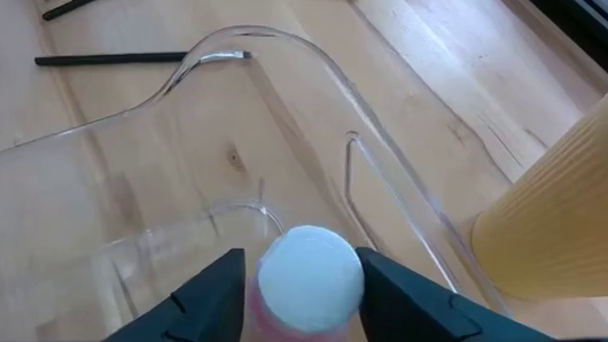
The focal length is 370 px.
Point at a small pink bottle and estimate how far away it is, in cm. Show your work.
Pixel: (306, 281)
Edges: (258, 267), (353, 314)
Size in pixels = √((353 − 258)² + (314 − 267)²) = 106 px
True size ≈ 2.4 cm
Depth = focal length × true size ÷ size in pixels = 370 × 2.4 ÷ 106 = 8.4 cm
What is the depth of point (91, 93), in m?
0.233
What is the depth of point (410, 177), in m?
0.224
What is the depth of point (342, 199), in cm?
21.6
